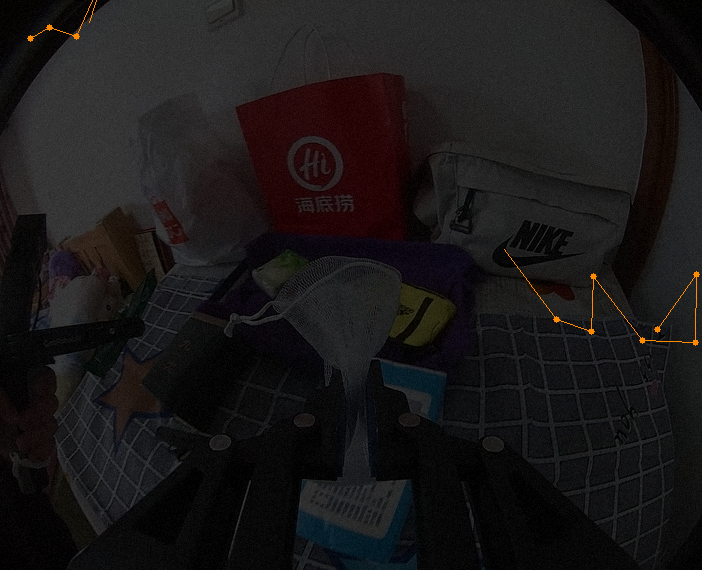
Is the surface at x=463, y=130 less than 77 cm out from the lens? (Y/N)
Y.
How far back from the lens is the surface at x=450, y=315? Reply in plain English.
Looks like 26.4 cm.
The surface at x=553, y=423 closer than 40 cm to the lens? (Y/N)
Y.
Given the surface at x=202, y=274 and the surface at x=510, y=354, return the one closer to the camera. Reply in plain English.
The surface at x=510, y=354.
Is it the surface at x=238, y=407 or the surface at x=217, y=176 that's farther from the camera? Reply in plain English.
The surface at x=217, y=176 sits farther back.
